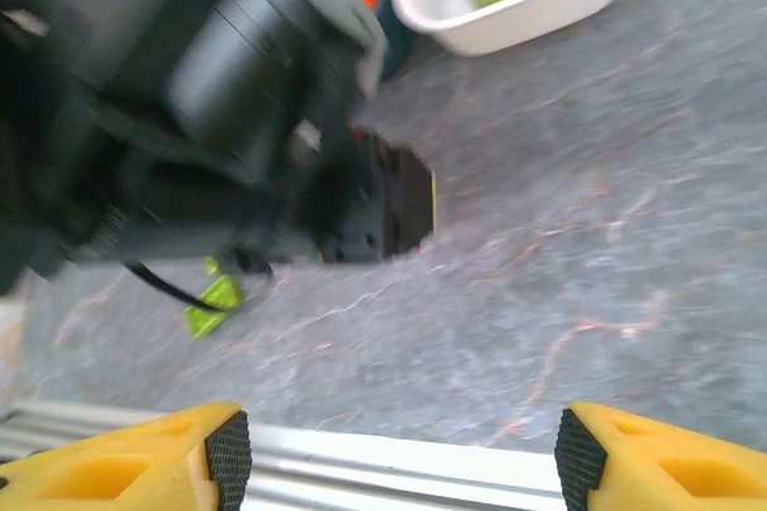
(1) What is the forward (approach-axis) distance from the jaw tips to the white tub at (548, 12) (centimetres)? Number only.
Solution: 28
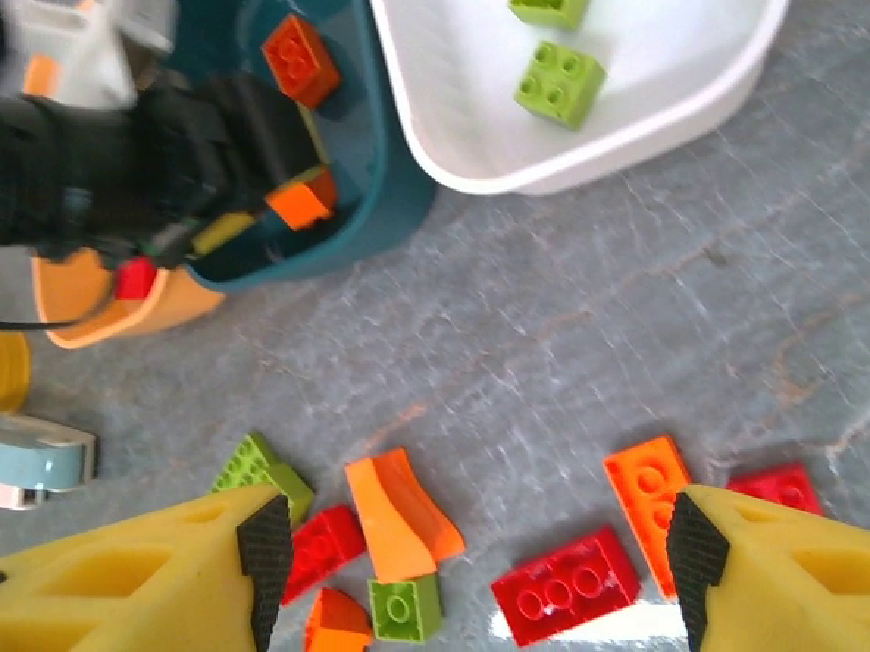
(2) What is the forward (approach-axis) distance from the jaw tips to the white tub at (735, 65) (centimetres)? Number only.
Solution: 14
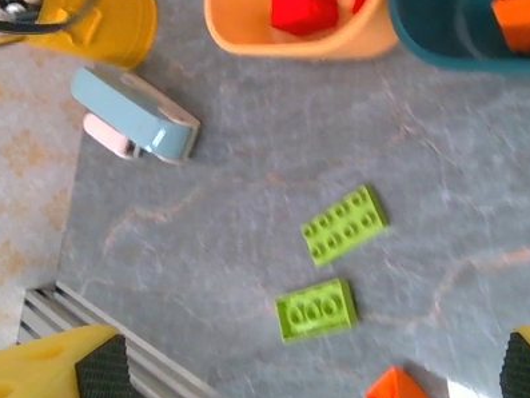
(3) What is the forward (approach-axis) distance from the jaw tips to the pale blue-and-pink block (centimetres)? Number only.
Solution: 37
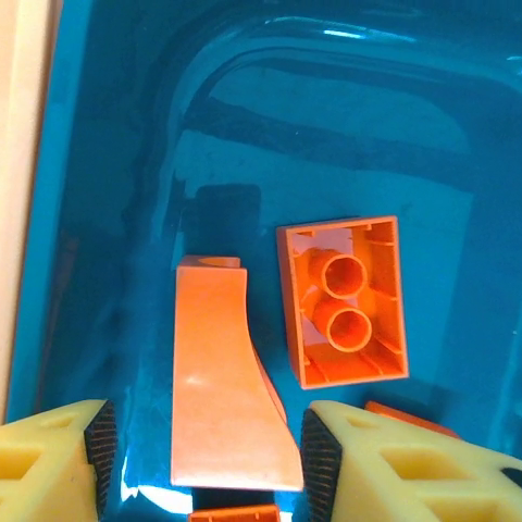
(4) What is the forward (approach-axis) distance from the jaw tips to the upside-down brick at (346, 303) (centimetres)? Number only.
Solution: 5
